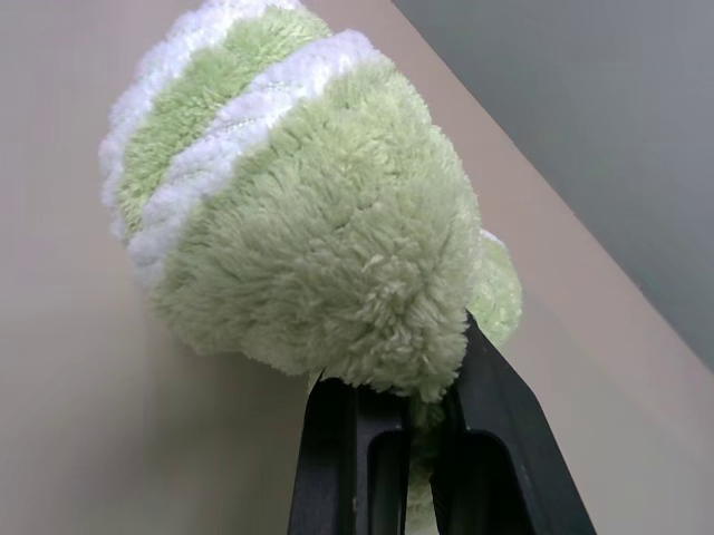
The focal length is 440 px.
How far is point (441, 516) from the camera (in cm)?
7.1
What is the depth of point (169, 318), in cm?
6.9
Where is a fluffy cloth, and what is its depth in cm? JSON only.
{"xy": [300, 223], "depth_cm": 5.9}
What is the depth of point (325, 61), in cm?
6.9
